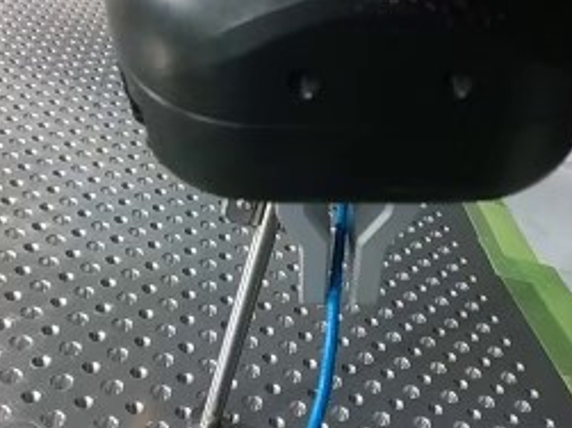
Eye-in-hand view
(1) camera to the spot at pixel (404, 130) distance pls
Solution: ~0.090 m
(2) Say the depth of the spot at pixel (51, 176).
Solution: ~0.416 m
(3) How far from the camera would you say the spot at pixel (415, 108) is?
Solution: ~0.088 m
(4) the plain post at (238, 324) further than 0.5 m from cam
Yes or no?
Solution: No
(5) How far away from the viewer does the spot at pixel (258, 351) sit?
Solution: ~0.327 m
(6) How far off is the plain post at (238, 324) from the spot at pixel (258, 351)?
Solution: ~0.087 m
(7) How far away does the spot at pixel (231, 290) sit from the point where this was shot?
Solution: ~0.364 m
